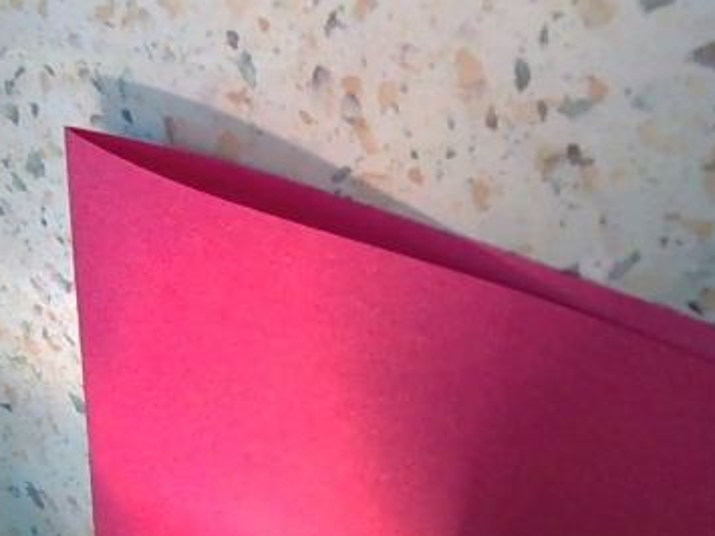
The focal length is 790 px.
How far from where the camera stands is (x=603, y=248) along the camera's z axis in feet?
0.226

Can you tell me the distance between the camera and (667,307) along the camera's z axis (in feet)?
0.217

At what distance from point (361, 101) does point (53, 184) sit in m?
0.052

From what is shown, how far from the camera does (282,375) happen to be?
9.3 cm

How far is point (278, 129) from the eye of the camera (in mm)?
87

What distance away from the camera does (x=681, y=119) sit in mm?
62

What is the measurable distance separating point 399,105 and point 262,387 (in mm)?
38

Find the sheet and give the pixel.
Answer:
(484, 454)

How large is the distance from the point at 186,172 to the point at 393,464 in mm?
41

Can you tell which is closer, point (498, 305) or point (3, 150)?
point (498, 305)

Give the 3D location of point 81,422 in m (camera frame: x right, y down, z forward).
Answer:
(-0.041, 0.024, 0.124)

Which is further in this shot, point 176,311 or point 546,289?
point 176,311

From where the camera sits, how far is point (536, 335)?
7.2cm

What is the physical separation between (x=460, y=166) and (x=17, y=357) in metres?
0.085

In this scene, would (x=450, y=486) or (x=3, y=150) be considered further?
(x=3, y=150)

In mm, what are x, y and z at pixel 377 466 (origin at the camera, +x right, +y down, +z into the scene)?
(2, 22, 88)

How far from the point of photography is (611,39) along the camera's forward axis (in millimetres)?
65

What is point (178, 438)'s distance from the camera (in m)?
0.108
